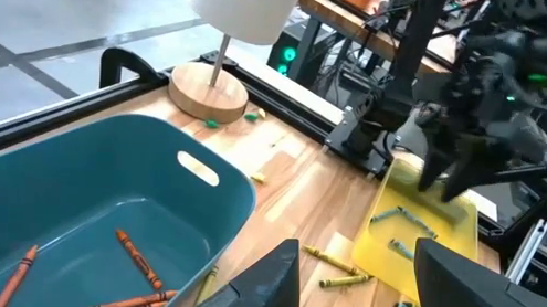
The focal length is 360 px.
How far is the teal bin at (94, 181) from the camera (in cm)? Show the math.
Physical size ~ 19.6 cm
Edges: (113, 117), (113, 300)
Size in the image = 300 - 117 = 183 px
Depth = focal length * physical size / size in the image = 360 * 19.6 / 183 = 38.6 cm
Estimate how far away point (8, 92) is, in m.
1.633
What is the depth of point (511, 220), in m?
0.764
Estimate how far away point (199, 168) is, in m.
0.549
